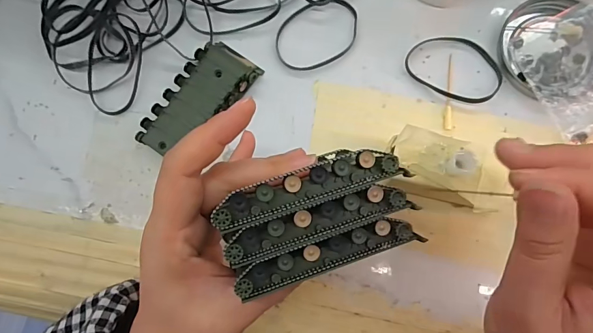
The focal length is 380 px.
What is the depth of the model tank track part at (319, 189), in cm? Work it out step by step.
Edge pixels: (210, 221), (393, 155)
Physical size ≈ 9.2 cm
Size in pixels = √((393 − 210)² + (221 − 155)²) = 195 px
Distance = focal length × physical size / size in pixels = 380 × 9.2 / 195 = 17.9 cm
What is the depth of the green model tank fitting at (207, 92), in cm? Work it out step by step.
Edge pixels: (238, 53), (152, 150)
Physical size ≈ 9.4 cm
Size in pixels = √((238 − 152)² + (150 − 53)²) = 130 px
Distance = focal length × physical size / size in pixels = 380 × 9.4 / 130 = 27.5 cm
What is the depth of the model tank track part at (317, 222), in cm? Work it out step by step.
Edge pixels: (223, 254), (405, 193)
Physical size ≈ 9.1 cm
Size in pixels = √((405 − 223)² + (254 − 193)²) = 192 px
Distance = focal length × physical size / size in pixels = 380 × 9.1 / 192 = 18.0 cm
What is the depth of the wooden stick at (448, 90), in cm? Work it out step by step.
Edge pixels: (448, 56), (448, 131)
Physical size ≈ 5.6 cm
Size in pixels = 131 − 56 = 75 px
Distance = focal length × physical size / size in pixels = 380 × 5.6 / 75 = 28.4 cm
